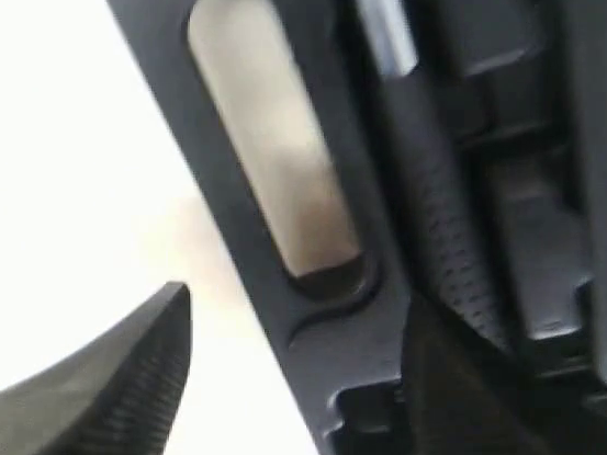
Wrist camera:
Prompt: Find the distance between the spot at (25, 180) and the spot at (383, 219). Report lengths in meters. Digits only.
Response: 0.121

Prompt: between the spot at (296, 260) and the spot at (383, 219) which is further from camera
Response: spot at (296, 260)

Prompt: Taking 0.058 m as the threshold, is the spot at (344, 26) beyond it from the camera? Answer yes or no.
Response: yes

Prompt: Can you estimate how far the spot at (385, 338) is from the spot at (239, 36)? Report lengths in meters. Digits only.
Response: 0.100

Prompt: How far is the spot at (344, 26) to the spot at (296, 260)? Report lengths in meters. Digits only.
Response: 0.077

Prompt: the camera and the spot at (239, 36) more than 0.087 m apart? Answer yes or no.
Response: yes

